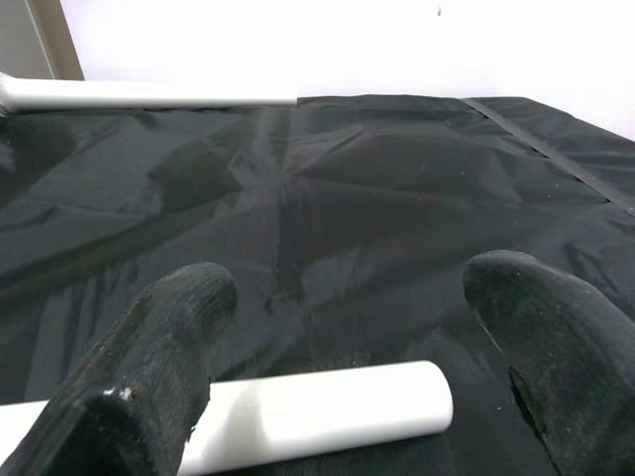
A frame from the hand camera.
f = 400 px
**Question:** Give me the depth of the spot at (281, 145).
**Answer:** That's 40.3 cm.

**Question:** Guess how far the spot at (499, 188) is from the lens.
**Answer:** Depth: 34.1 cm.

**Question:** Between the spot at (485, 201) and the spot at (190, 428), which is further from where the shot was taken?
**Answer:** That's the spot at (485, 201).

**Question:** what's the real distance the spot at (281, 145) to the spot at (485, 201)
**Answer:** 20.0 cm

**Question:** Estimate the distance between the camera and the spot at (146, 329).
**Answer:** Depth: 6.7 cm.

**Question:** How much more distant than the spot at (141, 316) is the spot at (59, 372)?
**Answer:** The spot at (59, 372) is farther by 10.5 cm.

**Question:** How much distance lies between the spot at (499, 188) and the spot at (146, 329), point to point?
**Answer:** ~33.4 cm

**Question:** Any idea how far the spot at (190, 428) is from the spot at (59, 372)?
**Answer:** About 13.6 cm.

